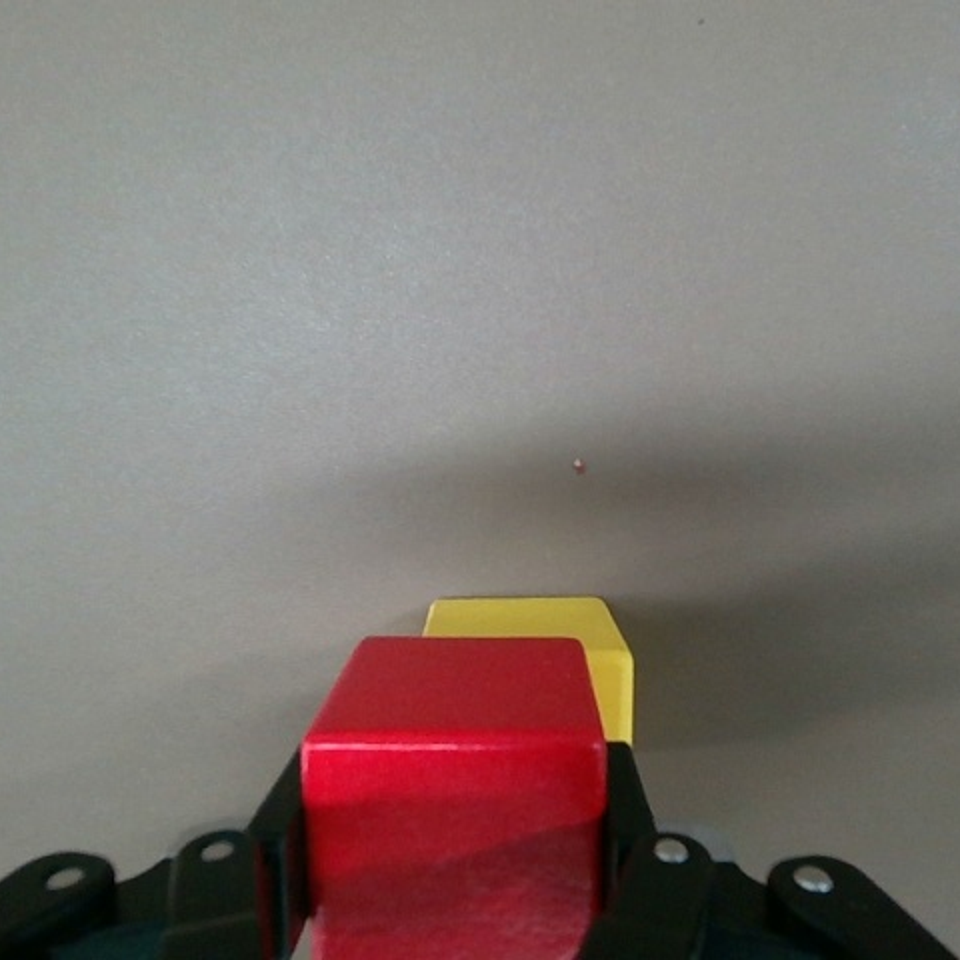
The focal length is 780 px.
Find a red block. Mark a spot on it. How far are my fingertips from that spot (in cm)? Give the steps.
Where the fingertips would meet: at (463, 781), depth ≈ 16.4 cm
Red block: at (455, 791), depth ≈ 12.6 cm
Ahead = object depth - fingertip depth = 12.6 - 16.4 = -3.8 cm
Right of the fingertips ≈ 0.1 cm
Down from the fingertips ≈ -1.3 cm
Total distance = √(ahead² + right² + down²) = √((-3.8)² + 0.1² + (-1.3)²) = 4.0 cm
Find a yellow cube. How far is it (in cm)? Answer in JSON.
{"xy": [583, 619], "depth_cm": 20.7}
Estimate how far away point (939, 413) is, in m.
0.22
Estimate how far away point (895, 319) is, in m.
0.21
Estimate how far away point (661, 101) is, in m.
0.20
